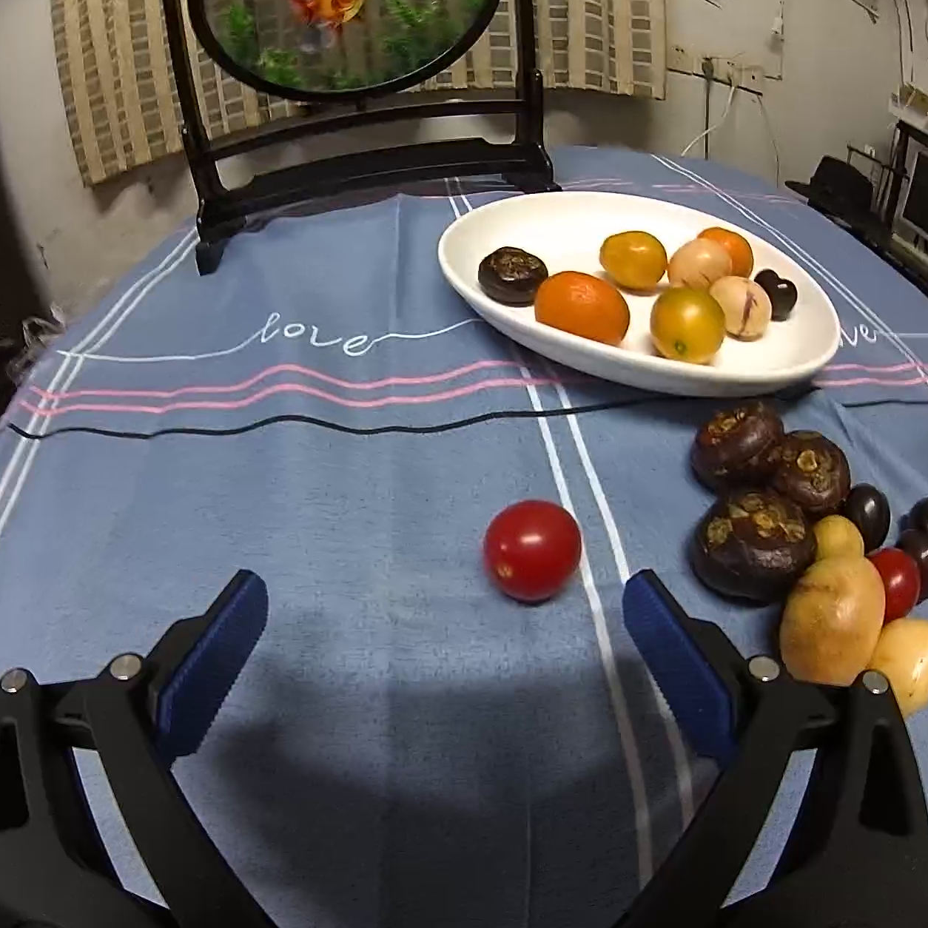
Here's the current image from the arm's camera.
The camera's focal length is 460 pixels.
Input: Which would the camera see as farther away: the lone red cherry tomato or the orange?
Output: orange
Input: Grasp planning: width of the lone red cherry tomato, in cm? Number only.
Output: 3.0
